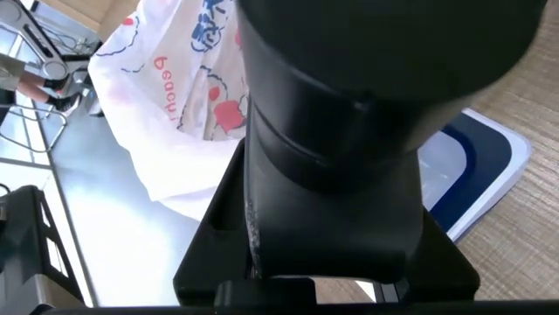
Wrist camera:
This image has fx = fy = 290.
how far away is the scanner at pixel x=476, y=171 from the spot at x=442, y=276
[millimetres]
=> 73 mm.
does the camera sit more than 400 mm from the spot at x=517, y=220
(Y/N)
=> N.
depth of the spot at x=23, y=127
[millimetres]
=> 2587 mm.
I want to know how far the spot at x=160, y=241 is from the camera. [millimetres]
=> 1380 mm.
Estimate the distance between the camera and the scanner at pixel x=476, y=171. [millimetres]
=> 126 mm.
